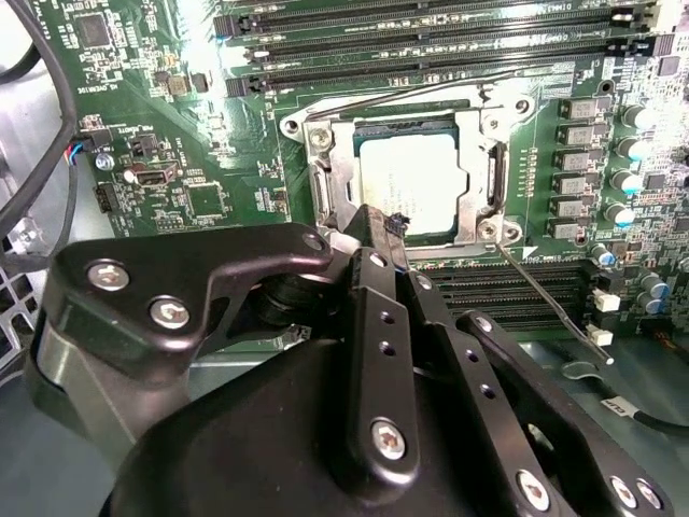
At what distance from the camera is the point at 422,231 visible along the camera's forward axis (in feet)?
0.619

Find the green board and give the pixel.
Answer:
(184, 140)

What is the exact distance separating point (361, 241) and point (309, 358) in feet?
0.219

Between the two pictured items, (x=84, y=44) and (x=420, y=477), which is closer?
(x=420, y=477)

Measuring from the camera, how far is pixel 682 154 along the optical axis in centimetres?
17.4

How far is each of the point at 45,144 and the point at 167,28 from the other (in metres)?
0.092

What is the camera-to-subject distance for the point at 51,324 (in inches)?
2.62

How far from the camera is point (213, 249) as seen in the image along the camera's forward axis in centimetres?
8.9

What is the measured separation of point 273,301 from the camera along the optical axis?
0.107 metres

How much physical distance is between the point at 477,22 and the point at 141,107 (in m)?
0.140

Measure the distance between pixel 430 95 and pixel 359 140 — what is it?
3.3cm

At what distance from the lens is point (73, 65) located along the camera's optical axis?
0.174 m

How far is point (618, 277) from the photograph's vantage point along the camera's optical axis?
18.3 cm

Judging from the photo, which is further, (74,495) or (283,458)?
(74,495)

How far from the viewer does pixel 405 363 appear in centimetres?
8.2

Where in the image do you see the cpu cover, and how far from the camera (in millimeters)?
[486, 177], 177 millimeters

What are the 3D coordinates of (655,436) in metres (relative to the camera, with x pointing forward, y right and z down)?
(0.171, 0.127, 0.073)

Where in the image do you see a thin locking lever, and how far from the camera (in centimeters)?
[550, 296], 20.7 centimeters

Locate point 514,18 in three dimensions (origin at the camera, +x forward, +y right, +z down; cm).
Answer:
(15.5, 6.3, -8.7)

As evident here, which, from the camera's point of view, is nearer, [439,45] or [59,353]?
[59,353]
